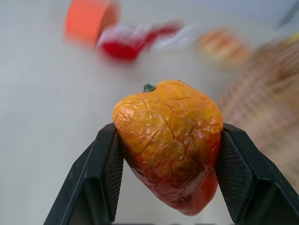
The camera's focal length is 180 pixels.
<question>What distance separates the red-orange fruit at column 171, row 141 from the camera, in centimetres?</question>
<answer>Approximately 7.4 cm.</answer>
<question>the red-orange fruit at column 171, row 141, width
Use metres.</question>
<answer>Approximately 0.045 m.</answer>
